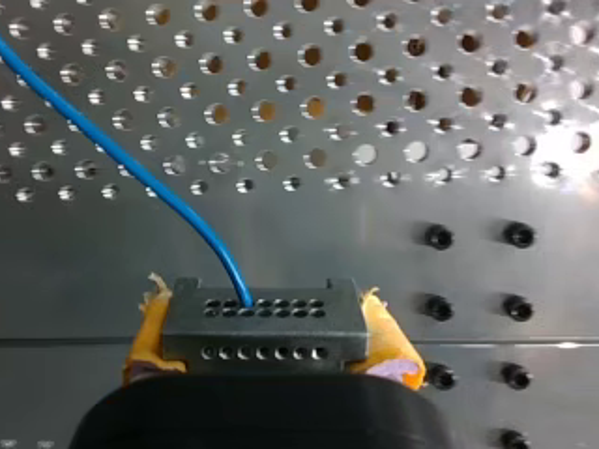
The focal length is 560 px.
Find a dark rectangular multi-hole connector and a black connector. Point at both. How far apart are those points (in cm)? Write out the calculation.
Dark rectangular multi-hole connector: pixel (294, 333), depth ≈ 11.1 cm
Black connector: pixel (515, 376), depth ≈ 23.5 cm
Difference in the image plane ≈ 10.7 cm
Depth difference = 23.5 − 11.1 = 12.4 cm
Distance = √(difference in the image plane² + depth difference²) = √(10.7² + 12.4²) = 16.4 cm
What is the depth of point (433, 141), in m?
0.223
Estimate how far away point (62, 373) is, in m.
0.268
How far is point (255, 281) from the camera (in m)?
0.245
